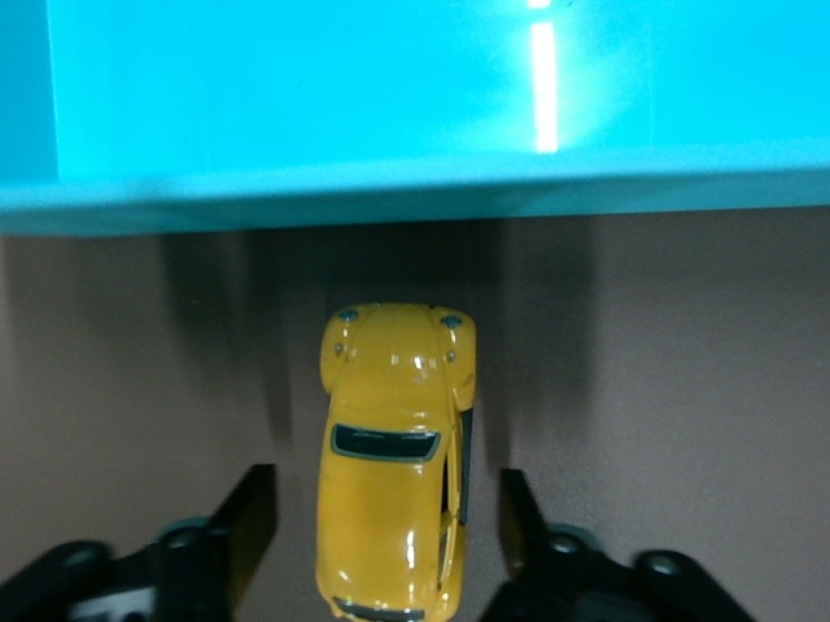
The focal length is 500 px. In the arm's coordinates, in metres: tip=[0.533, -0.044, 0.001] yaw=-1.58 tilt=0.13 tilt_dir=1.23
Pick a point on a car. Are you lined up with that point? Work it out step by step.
Car: pixel (393, 455)
Spot straight below the gripper: (387, 506)
Error right in the picture ~ 0.008 m
Error up in the picture ~ 0.026 m
Picture right, in the arm's axes = (cos(yaw), sin(yaw)) = (cos(-1.58), sin(-1.58)) = (-0.009, -1.000)
Picture up, in the arm's axes = (-sin(yaw), cos(yaw)) = (1.000, -0.009)
Move = error right * picture right + error up * picture up = 0.008 * (-0.009, -1.000) + 0.026 * (1.000, -0.009) = (0.026, -0.008) m
Goal = tip + move = (0.533, -0.044) + (0.026, -0.008) = (0.559, -0.052) m
Distance to move = sqrt(0.026**2 + (-0.008)**2) = 0.027 m
Lined up (within 0.02 m)? 0.027 >= 0.02, so no
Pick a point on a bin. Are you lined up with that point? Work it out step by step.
Bin: pixel (389, 117)
Spot straight below the gripper: (387, 506)
Error right in the picture ~ 0.003 m
Error up in the picture ~ 0.127 m
Picture right, in the arm's axes = (cos(yaw), sin(yaw)) = (cos(-1.58), sin(-1.58)) = (-0.009, -1.000)
Picture up, in the arm's axes = (-sin(yaw), cos(yaw)) = (1.000, -0.009)
Move = error right * picture right + error up * picture up = 0.003 * (-0.009, -1.000) + 0.127 * (1.000, -0.009) = (0.127, -0.004) m
Goal = tip + move = (0.533, -0.044) + (0.127, -0.004) = (0.660, -0.048) m
Distance to move = sqrt(0.127**2 + (-0.004)**2) = 0.127 m
Lined up (within 0.02 m)? 0.127 >= 0.02, so no
